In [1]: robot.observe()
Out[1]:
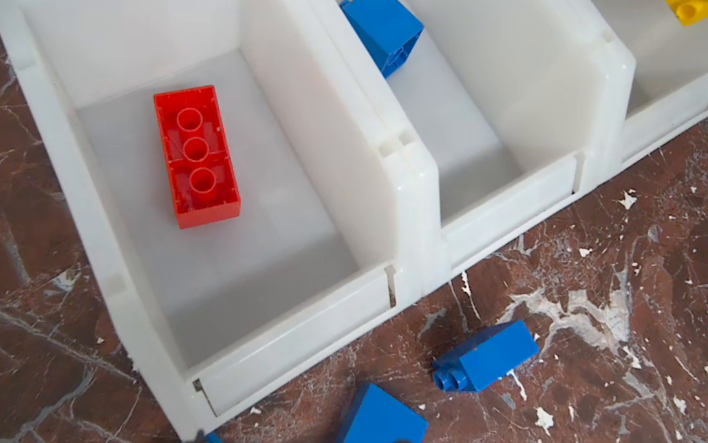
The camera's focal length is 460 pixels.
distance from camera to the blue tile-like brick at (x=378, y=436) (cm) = 21.8
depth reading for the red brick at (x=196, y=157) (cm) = 23.3
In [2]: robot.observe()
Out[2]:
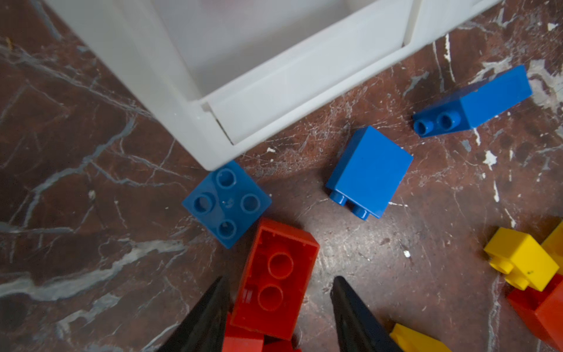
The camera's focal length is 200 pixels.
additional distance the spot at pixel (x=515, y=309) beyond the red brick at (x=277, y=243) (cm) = 3.5
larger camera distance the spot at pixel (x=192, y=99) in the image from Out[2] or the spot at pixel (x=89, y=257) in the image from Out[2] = spot at pixel (x=89, y=257) in the image from Out[2]
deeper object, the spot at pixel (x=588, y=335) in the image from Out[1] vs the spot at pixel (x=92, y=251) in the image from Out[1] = spot at pixel (x=588, y=335) in the image from Out[1]
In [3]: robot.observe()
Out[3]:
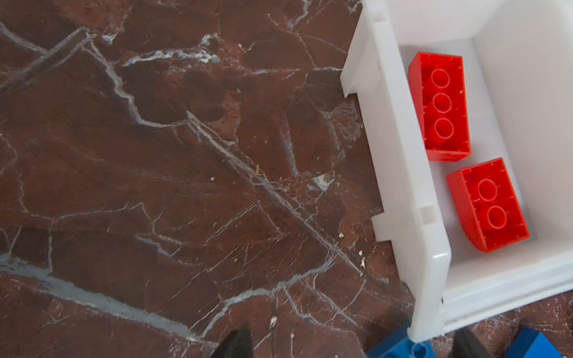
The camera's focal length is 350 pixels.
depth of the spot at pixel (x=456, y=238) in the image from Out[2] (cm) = 13.4
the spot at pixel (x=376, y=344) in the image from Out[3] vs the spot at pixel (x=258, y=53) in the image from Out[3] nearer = spot at pixel (x=376, y=344) in the image from Out[3]
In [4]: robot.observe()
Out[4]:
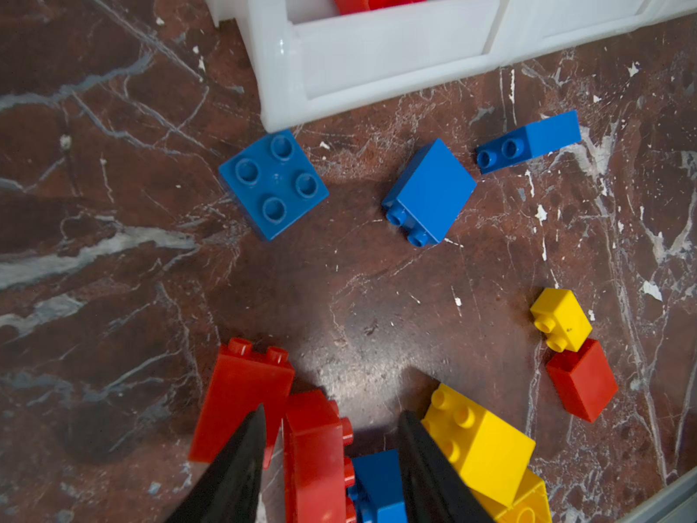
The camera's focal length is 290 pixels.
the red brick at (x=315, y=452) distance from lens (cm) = 11.1
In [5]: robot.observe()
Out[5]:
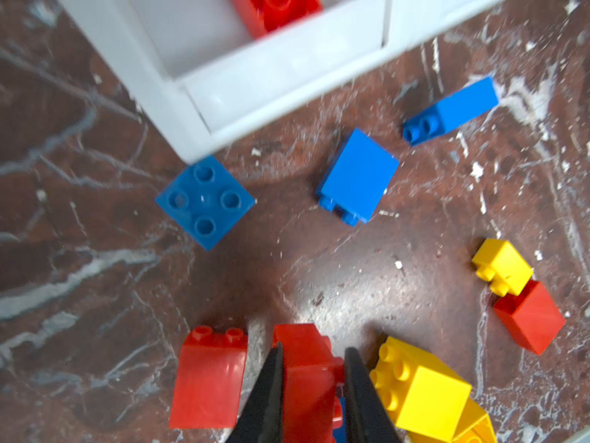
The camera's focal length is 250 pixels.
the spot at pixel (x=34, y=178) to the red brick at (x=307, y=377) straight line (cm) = 15.0
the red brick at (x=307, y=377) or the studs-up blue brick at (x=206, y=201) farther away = studs-up blue brick
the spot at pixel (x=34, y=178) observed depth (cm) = 12.8
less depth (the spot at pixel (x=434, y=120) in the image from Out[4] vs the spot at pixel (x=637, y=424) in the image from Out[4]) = spot at pixel (x=434, y=120) in the image from Out[4]
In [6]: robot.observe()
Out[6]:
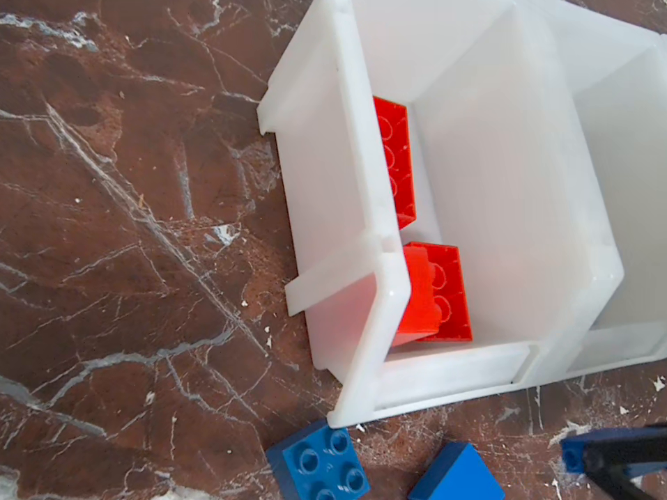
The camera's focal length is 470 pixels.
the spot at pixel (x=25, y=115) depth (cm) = 19.2
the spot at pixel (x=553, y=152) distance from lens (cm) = 23.6
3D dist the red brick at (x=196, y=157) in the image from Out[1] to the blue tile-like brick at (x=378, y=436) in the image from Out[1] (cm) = 15.3
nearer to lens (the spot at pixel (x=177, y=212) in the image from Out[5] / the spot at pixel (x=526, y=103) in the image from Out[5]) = spot at pixel (x=177, y=212) in the image from Out[5]
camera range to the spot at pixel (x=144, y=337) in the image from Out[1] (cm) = 14.8
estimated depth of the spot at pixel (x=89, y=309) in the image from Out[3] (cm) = 20.8
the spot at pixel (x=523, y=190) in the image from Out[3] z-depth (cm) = 21.7
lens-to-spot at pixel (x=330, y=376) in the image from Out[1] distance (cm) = 23.5
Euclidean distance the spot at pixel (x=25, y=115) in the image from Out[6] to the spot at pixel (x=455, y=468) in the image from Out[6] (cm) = 24.7
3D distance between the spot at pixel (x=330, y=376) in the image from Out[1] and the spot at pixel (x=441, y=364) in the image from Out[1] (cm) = 5.5
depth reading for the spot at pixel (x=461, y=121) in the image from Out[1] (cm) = 29.8
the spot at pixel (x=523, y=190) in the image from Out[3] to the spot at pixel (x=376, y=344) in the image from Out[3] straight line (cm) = 13.7
